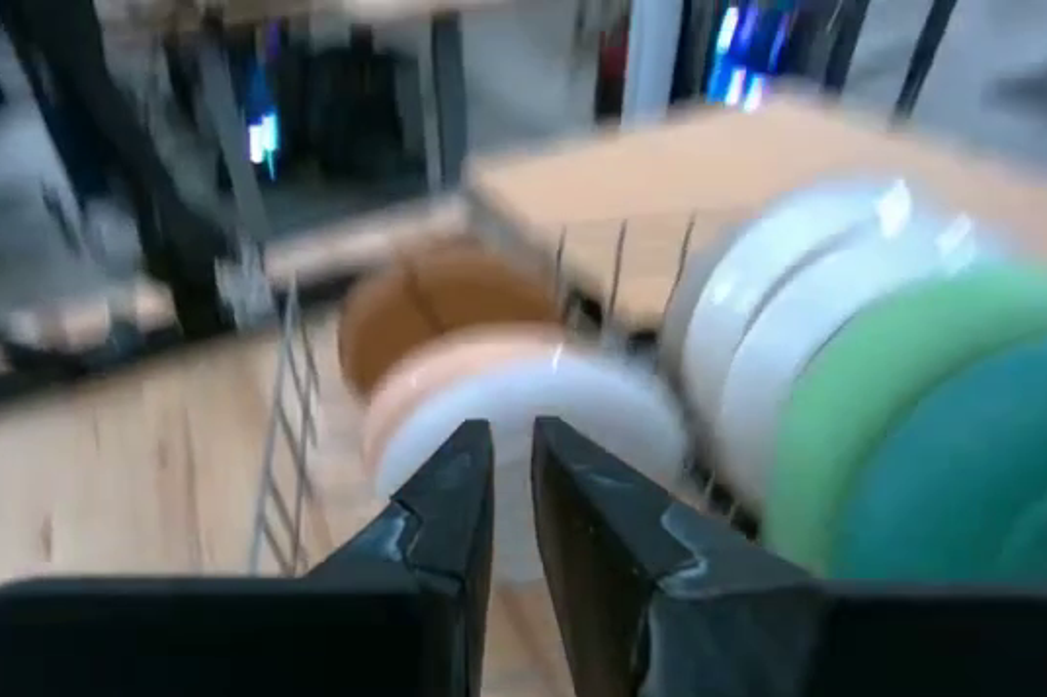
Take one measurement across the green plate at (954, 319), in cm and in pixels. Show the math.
Physical size ~ 18.0 cm
Opposite edges: (763, 518), (1022, 266)
Size in the image = sqrt((1022 - 763)**2 + (518 - 266)**2) = 361 px
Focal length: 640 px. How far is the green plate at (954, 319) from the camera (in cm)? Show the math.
Depth = focal length * physical size / size in the image = 640 * 18.0 / 361 = 31.9 cm
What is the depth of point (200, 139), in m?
3.098
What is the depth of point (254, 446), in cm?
61.0
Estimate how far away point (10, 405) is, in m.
0.689
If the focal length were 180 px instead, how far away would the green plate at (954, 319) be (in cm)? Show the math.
Depth = focal length * physical size / size in the image = 180 * 18.0 / 361 = 9.0 cm
